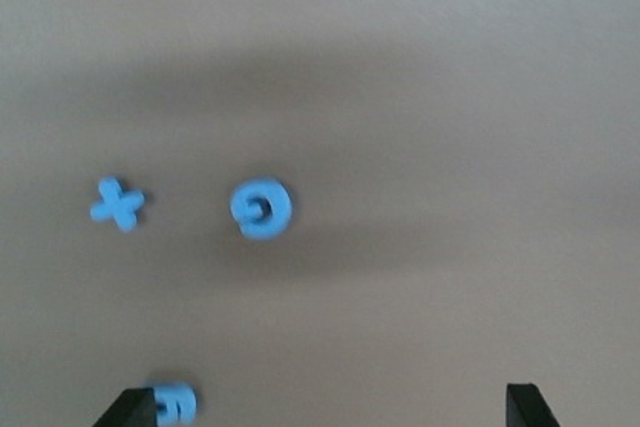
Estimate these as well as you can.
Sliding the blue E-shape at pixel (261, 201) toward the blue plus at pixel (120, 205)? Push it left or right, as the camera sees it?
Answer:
Left.
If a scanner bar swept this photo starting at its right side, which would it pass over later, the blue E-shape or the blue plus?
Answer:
The blue plus.
